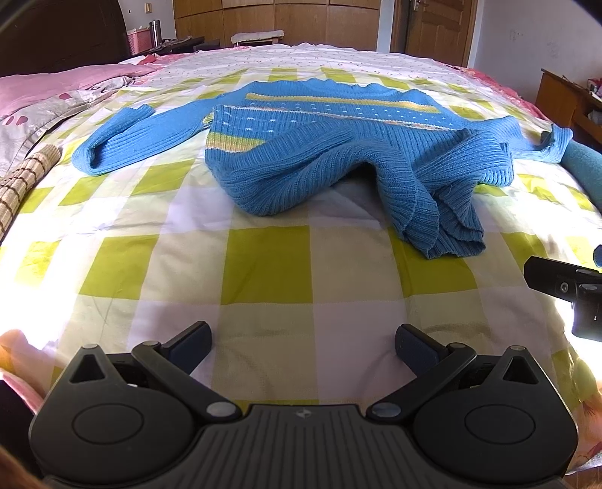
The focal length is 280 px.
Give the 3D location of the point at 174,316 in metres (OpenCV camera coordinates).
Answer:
(-0.075, 0.032, 0.150)

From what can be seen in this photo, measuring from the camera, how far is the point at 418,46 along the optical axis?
1996 millimetres

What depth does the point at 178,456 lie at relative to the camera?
0.138 ft

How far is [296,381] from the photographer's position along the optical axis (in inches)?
5.13

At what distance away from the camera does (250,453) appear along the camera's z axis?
46mm

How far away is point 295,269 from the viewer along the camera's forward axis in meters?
0.173

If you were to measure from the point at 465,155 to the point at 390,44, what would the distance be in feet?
9.637

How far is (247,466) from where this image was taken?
0.139ft

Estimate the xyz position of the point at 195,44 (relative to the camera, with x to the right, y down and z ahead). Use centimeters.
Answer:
(-65.7, -132.6, 123.6)

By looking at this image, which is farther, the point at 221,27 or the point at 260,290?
the point at 221,27

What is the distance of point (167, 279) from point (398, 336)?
14.2 centimetres

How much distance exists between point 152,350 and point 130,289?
9.6 centimetres

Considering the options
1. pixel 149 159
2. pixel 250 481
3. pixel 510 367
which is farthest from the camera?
pixel 149 159

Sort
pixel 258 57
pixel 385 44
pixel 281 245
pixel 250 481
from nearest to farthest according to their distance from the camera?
pixel 250 481, pixel 281 245, pixel 258 57, pixel 385 44

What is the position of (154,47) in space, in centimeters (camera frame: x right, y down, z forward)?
(-84.9, -122.6, 108.2)

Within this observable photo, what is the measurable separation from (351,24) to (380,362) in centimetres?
248.9

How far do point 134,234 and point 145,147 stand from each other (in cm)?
14.5

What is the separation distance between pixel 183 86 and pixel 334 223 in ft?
1.742

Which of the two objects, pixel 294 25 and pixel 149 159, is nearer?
pixel 149 159

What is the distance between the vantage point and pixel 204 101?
323 mm

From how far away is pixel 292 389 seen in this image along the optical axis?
0.127 m

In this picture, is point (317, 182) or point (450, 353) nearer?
point (450, 353)

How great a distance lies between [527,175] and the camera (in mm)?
273
